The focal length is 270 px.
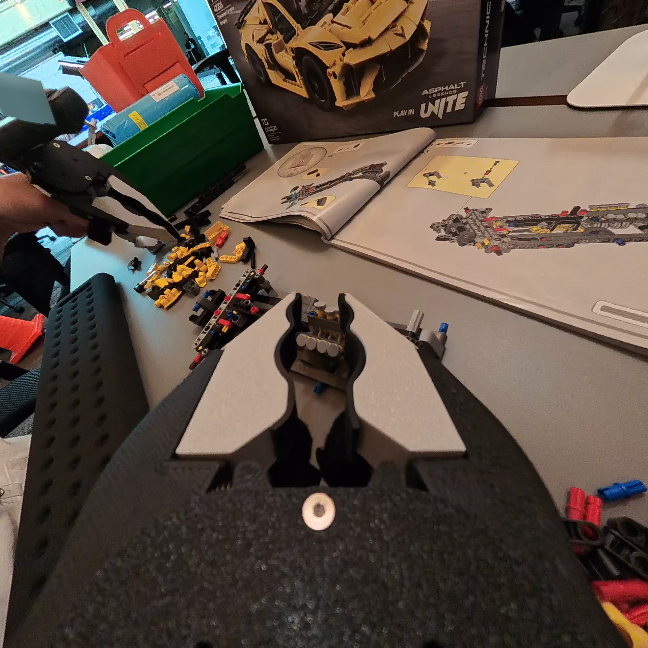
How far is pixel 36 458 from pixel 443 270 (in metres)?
0.355

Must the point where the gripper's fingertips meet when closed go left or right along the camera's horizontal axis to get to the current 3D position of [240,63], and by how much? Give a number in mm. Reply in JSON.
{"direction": "left", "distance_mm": 134}

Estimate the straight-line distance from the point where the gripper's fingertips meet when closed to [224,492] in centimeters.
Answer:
11.2

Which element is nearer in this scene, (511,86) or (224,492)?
(224,492)

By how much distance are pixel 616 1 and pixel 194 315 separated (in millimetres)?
2430

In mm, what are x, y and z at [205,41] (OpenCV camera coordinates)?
(-1888, -4512, 4340)

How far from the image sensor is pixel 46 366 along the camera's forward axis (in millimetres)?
300

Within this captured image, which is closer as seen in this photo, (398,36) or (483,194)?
(483,194)

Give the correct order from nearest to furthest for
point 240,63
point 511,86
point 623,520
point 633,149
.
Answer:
point 623,520, point 633,149, point 511,86, point 240,63

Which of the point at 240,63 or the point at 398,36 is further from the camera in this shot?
the point at 240,63

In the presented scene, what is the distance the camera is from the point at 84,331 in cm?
31.4

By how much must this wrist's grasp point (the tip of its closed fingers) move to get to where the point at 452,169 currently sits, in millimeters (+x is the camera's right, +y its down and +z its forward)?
(132, -142, 125)

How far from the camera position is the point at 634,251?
0.543ft

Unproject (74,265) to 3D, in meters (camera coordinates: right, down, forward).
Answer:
(-0.494, -0.115, 0.539)

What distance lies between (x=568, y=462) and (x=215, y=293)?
0.283 m

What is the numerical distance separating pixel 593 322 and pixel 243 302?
232 mm

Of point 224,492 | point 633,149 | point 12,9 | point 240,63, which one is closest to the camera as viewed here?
point 224,492

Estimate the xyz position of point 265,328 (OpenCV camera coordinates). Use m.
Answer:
(-0.023, 0.002, 0.106)

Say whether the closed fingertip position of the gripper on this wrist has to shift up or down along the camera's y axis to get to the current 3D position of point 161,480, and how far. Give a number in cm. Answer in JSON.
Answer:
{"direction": "down", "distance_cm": 4.9}

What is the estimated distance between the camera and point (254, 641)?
37 millimetres

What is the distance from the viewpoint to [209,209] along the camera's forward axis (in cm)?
46.0

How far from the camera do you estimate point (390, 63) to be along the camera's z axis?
1.060ft

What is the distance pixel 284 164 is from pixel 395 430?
49.1 cm

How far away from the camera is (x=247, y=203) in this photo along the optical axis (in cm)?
41.1

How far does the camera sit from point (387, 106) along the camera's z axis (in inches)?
14.25

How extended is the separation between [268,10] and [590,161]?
427mm

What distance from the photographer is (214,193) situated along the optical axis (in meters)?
0.475
